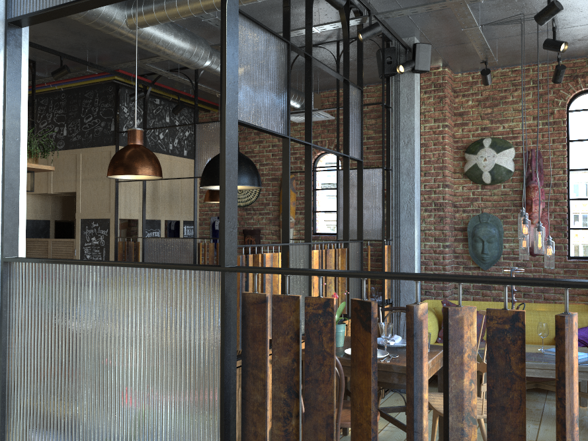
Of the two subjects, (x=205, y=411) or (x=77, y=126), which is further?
(x=77, y=126)

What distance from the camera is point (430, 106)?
667 centimetres

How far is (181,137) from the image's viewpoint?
8024mm

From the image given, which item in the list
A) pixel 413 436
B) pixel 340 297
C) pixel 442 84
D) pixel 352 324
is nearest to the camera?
pixel 413 436

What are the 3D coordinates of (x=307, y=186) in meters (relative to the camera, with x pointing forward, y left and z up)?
(3.94, -0.09, 0.23)

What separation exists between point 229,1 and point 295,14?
3867 mm

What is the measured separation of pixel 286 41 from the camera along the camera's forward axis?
3610mm

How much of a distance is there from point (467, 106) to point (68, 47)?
4401 millimetres

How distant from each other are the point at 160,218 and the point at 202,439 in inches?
256

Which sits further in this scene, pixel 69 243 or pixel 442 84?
pixel 69 243

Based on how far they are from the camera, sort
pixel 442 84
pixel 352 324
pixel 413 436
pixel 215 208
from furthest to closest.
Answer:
pixel 215 208
pixel 442 84
pixel 352 324
pixel 413 436

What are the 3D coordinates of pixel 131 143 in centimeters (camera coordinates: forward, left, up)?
(370, 105, 50)

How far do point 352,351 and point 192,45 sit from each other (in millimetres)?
4001

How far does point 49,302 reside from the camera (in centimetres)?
147

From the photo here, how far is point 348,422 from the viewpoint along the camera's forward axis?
10.7ft

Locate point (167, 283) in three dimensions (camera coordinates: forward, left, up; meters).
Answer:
(1.31, 0.29, -0.15)

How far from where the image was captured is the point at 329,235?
25.0 ft

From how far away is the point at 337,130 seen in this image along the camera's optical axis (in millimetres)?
5597

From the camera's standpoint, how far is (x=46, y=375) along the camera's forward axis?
1.47m

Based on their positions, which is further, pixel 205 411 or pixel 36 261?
pixel 36 261

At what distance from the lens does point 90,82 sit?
6.51m

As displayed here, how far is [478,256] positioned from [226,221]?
5.90 m

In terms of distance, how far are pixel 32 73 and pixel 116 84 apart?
107cm
